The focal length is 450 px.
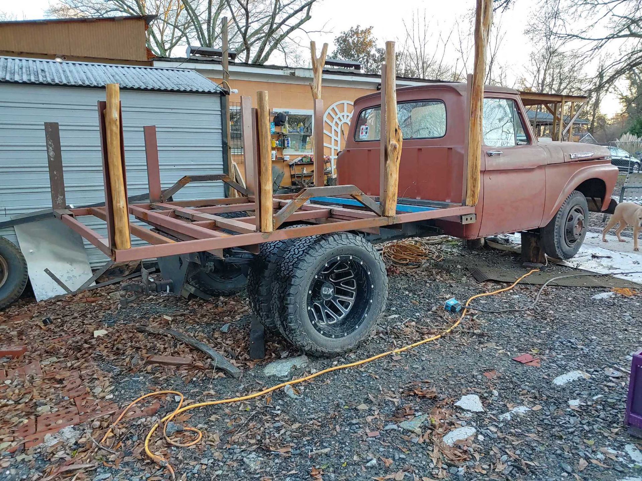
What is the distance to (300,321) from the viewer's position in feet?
10.4

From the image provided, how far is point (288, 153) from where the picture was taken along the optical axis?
37.6 ft

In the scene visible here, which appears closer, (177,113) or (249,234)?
(249,234)

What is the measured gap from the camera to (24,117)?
5723 millimetres

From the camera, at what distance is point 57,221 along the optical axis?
5.52 m

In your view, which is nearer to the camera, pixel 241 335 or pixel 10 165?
pixel 241 335

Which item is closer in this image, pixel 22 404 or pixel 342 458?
pixel 342 458

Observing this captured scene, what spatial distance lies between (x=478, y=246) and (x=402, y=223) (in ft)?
10.6

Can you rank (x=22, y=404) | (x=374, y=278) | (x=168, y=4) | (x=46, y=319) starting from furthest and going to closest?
1. (x=168, y=4)
2. (x=46, y=319)
3. (x=374, y=278)
4. (x=22, y=404)

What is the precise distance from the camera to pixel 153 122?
6539 mm

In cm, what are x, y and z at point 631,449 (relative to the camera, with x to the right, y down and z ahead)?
(164, 111, 240)

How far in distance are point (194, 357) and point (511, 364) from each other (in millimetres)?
2383

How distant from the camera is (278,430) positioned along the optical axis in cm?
262

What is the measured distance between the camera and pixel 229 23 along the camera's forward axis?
69.6 ft

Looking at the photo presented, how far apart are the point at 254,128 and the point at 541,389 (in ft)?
8.29

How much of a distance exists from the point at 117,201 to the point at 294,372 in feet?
5.50

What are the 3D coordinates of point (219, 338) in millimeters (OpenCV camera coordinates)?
(-859, 831, 3846)

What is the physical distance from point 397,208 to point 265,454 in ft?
8.27

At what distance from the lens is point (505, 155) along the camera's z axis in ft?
15.0

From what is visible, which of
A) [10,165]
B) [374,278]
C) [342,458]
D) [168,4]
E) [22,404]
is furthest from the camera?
[168,4]

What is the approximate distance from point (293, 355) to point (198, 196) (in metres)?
4.18

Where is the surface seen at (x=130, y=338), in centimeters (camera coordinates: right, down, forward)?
(-162, 83, 385)

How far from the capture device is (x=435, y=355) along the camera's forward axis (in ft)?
11.6
